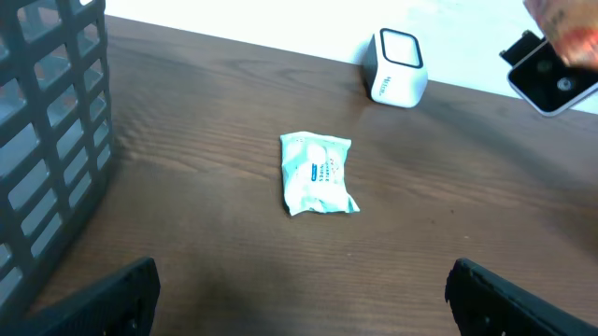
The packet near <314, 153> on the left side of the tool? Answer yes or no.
No

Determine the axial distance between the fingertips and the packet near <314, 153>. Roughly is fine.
22 cm

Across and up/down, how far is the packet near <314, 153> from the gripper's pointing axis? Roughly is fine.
1 cm to the right / 5 cm down

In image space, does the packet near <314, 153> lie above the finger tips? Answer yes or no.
Yes

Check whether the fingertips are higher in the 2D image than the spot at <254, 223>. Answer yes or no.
No

